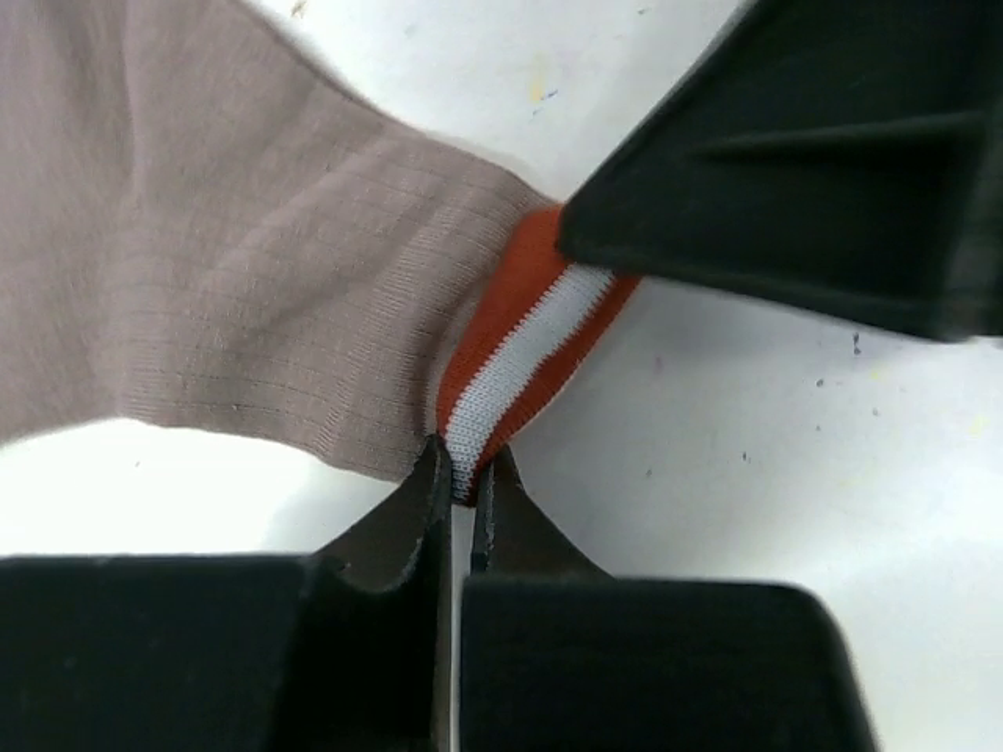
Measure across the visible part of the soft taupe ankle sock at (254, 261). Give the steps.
Actual size ≈ 9.2 cm
Opposite edges: (238, 433), (277, 37)
Size in pixels = sqrt((277 - 238)^2 + (433 - 37)^2) = 398 px
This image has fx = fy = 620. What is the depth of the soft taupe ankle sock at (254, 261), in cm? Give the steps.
Depth = focal length * actual size / size in pixels = 620 * 9.2 / 398 = 14.3 cm
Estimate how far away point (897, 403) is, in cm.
18.3
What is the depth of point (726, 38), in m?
0.098
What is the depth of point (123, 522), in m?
0.144
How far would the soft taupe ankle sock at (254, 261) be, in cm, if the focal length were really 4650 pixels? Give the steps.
Depth = focal length * actual size / size in pixels = 4650 * 9.2 / 398 = 107.5 cm
